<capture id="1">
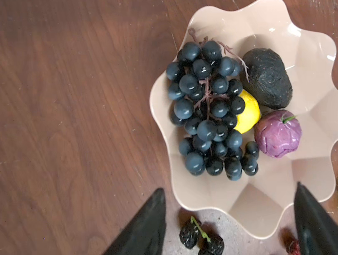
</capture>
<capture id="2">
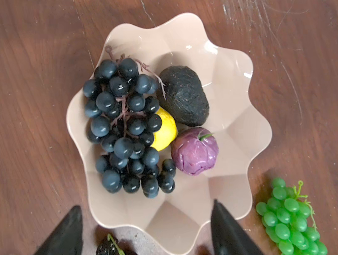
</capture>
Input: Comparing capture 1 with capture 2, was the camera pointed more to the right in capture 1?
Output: no
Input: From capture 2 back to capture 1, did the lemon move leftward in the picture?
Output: no
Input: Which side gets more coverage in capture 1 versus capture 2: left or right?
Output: left
